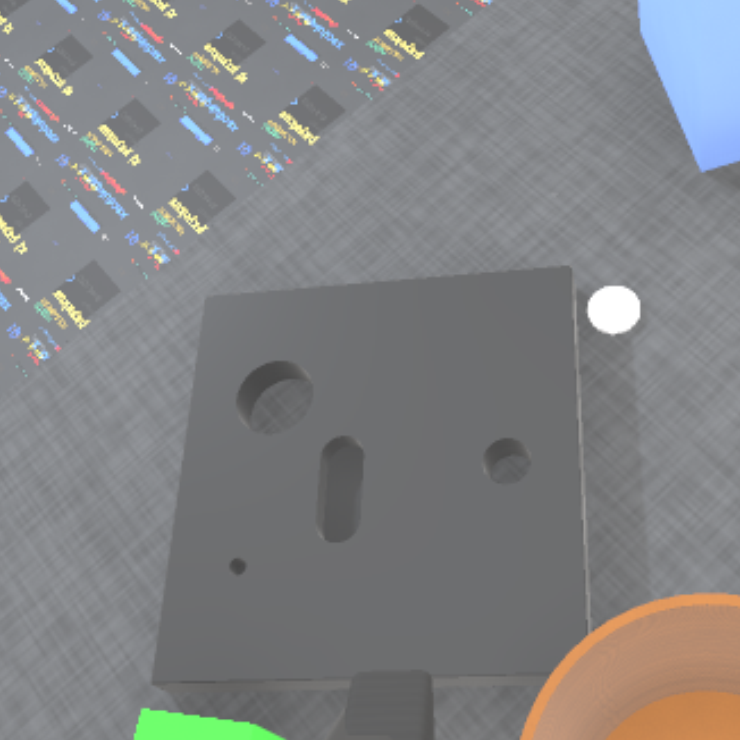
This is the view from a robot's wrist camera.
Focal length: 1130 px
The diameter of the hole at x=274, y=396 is 29 mm.
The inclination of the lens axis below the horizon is 60 degrees.
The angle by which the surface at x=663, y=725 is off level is 0 degrees.
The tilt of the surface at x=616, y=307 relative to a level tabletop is 0 degrees.
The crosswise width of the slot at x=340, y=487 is 15 mm.
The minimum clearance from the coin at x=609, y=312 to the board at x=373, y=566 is 4 mm.
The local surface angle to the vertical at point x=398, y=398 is 90 degrees.
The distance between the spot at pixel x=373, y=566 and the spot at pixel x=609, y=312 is 124 mm.
